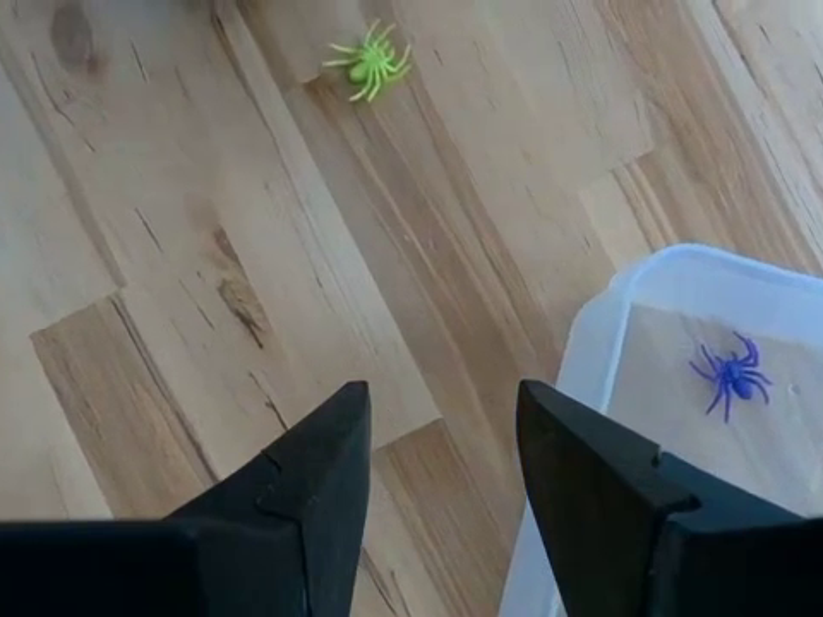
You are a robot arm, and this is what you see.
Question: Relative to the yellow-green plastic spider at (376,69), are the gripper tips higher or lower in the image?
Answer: In the image, the gripper tips appear lower than the yellow-green plastic spider at (376,69).

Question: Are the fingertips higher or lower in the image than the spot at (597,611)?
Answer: The fingertips are higher in the image.

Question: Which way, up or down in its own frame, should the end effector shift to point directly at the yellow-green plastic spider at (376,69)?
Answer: Move the gripper up.

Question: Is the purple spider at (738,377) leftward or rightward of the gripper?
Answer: From what I can see, right.

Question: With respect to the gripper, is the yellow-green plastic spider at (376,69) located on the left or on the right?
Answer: I'm going with left.

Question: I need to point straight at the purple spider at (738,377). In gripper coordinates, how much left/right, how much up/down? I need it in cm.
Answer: Move the gripper 12.3 cm to the right and 4.7 cm down.

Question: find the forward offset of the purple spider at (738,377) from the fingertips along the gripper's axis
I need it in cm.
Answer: About 10.0 cm.

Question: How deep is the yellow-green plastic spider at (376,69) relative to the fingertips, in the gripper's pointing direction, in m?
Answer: 0.149 m along the approach axis.

